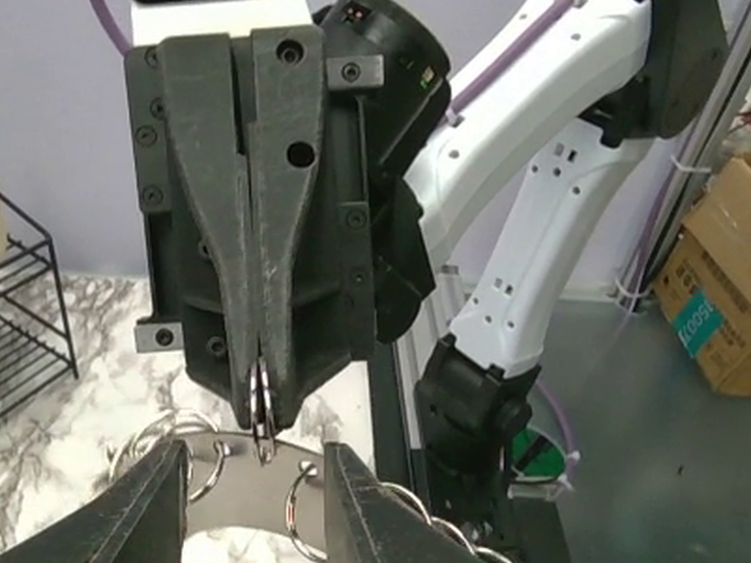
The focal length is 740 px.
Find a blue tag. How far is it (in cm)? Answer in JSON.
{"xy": [697, 320], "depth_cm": 80.3}
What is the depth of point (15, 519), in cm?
62.1
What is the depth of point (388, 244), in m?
0.35
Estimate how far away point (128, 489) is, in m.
0.11
